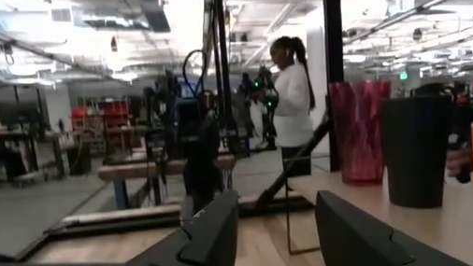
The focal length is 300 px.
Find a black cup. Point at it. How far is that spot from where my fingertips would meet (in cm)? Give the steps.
Where the fingertips would meet: pixel (282, 205), depth ~ 11.0 cm
Black cup: pixel (417, 116), depth ~ 34.3 cm
Forward = object depth - fingertip depth = 34.3 - 11.0 = 23.3 cm
Right of the fingertips ~ 17.5 cm
Down from the fingertips ~ -6.1 cm
Distance = sqrt(forward**2 + right**2 + down**2) = sqrt(23.3**2 + 17.5**2 + (-6.1)**2) = 29.8 cm
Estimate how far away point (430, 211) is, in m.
0.346
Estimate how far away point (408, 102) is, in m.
0.342
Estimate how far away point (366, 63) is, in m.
5.178
